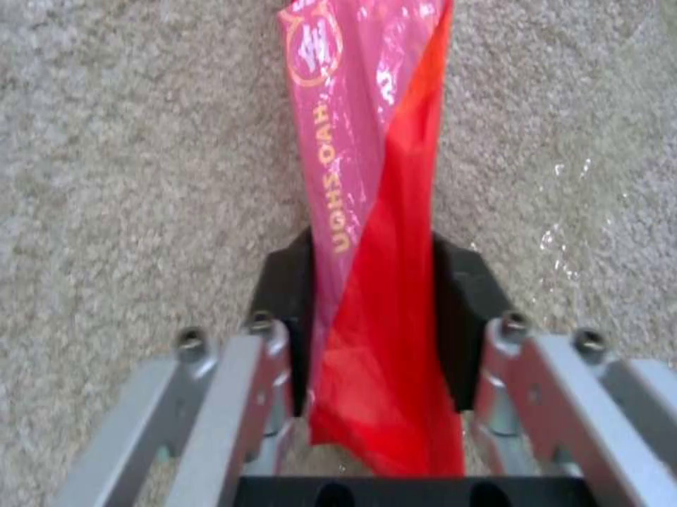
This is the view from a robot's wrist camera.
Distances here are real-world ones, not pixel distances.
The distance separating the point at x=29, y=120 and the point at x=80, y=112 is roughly 0.6 inches.
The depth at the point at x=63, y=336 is 4.3 inches.
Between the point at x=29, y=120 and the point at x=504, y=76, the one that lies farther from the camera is the point at x=504, y=76.
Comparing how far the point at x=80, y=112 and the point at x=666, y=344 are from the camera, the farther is the point at x=666, y=344.
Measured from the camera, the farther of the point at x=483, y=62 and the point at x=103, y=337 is the point at x=483, y=62.
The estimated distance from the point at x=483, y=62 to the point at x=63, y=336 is 6.8 inches.
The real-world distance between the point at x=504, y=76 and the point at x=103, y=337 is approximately 6.6 inches.
